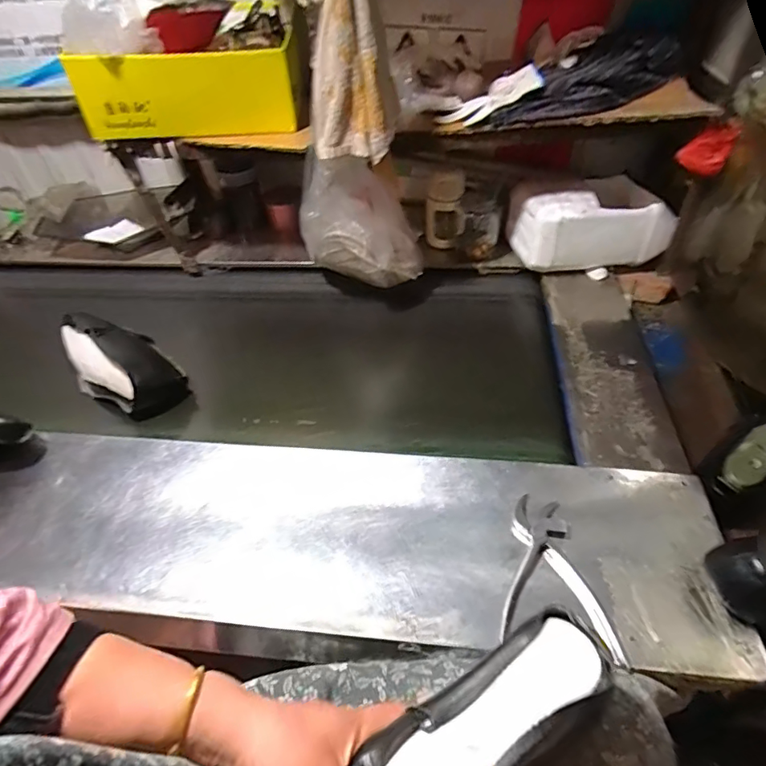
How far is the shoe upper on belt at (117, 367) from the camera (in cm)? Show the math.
Edges: (60, 323), (192, 393)
Actual span ~ 24.2 cm
Span in pixels = sqrt((192 - 60)**2 + (393 - 323)**2) = 149 px
Focal length ~ 500 px
Distance from the camera = focal length * actual span / span in pixels = 500 * 24.2 / 149 = 81.2 cm
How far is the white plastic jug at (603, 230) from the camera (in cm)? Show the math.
Edges: (510, 233), (676, 225)
Actual span ~ 30.5 cm
Span in pixels = sqrt((676 - 510)**2 + (233 - 225)**2) = 166 px
Distance from the camera = focal length * actual span / span in pixels = 500 * 30.5 / 166 = 91.9 cm
